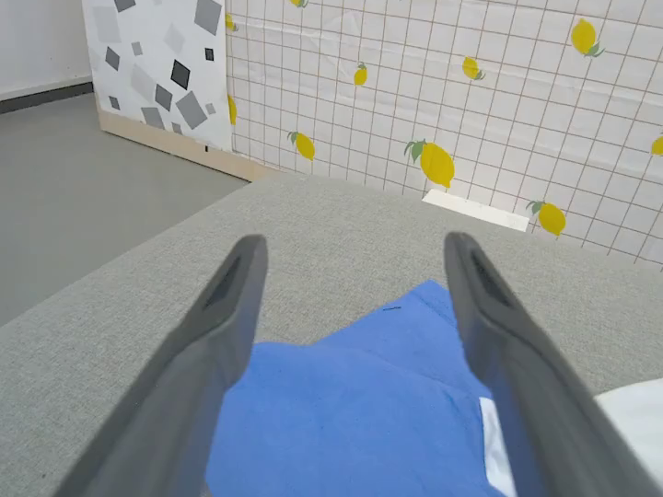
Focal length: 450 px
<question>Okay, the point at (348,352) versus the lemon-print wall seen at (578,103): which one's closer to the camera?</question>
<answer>the point at (348,352)</answer>
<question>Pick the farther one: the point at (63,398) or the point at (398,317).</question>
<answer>the point at (398,317)</answer>
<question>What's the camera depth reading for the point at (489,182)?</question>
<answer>approximately 925 millimetres</answer>
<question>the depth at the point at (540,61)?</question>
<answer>approximately 775 millimetres</answer>
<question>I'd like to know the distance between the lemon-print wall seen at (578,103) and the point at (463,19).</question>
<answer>approximately 259 millimetres</answer>
